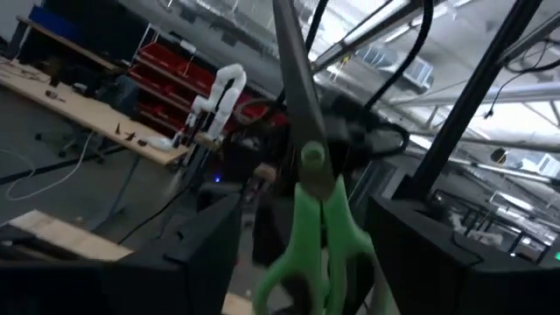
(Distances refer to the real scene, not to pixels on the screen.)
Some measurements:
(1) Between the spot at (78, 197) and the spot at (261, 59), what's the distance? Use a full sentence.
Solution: In the real scene, the spot at (78, 197) and the spot at (261, 59) are separated by 2.73 metres, point to point.
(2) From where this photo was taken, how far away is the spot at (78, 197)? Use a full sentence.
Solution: In camera coordinates, the spot at (78, 197) has a depth of 2.10 metres.
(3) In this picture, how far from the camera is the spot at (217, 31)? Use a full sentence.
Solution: The estimated depth of the spot at (217, 31) from the camera is 3.77 metres.
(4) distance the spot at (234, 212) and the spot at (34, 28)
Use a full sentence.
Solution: The vector from the spot at (234, 212) to the spot at (34, 28) has a length of 4.43 metres.
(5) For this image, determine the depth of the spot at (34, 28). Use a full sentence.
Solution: The spot at (34, 28) appears at a camera distance of 3.18 metres.
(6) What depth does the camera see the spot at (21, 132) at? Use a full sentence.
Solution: The distance between the lens and the spot at (21, 132) is 2.55 metres.
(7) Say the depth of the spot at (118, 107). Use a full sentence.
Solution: The camera sees the spot at (118, 107) at a depth of 2.66 metres.
